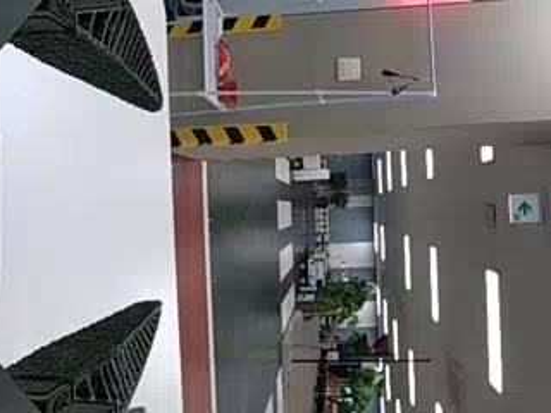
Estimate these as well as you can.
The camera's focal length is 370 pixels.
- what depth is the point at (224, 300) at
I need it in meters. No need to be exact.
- About 3.74 m
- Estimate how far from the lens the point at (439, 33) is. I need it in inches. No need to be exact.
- About 77 in
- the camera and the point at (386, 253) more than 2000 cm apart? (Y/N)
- N
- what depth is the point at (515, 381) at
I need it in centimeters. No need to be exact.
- About 333 cm
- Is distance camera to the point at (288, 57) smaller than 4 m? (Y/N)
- Y
